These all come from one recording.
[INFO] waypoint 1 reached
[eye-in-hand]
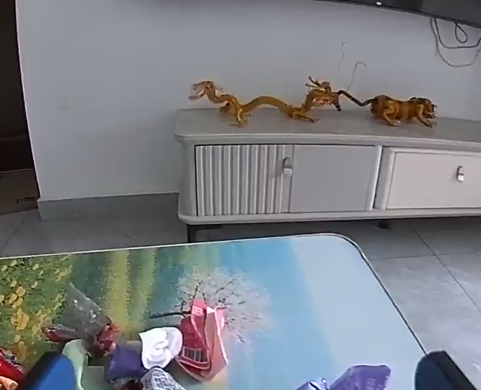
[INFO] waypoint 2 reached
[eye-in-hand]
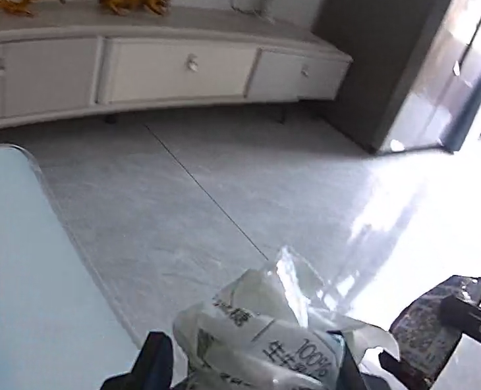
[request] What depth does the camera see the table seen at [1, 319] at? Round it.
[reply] roughly 24 centimetres
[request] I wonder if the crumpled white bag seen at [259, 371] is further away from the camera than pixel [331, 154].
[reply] no
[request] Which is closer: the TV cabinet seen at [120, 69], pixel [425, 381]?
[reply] pixel [425, 381]
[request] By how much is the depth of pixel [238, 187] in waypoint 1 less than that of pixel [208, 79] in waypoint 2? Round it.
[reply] 19 centimetres
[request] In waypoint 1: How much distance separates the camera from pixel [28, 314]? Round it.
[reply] roughly 38 centimetres
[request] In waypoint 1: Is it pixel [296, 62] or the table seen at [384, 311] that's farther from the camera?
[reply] pixel [296, 62]
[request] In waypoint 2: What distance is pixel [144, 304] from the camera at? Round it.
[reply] roughly 84 centimetres
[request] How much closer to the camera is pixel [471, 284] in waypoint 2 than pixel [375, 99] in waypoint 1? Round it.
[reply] 111 centimetres
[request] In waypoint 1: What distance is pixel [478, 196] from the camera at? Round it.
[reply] roughly 134 centimetres
